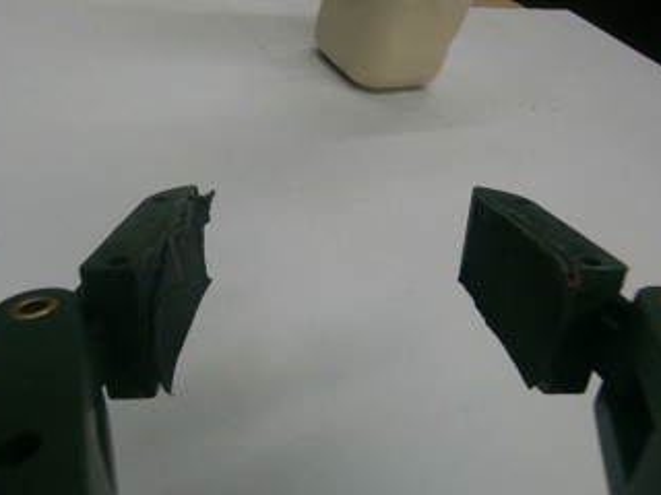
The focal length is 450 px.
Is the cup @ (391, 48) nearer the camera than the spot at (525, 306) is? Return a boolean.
false
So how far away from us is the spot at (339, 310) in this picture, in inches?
about 7.1in
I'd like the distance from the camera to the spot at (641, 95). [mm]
about 476mm
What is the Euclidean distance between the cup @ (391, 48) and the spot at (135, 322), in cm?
about 27.2cm
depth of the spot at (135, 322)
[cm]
about 7.6cm
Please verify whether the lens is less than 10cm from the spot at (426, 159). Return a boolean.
false
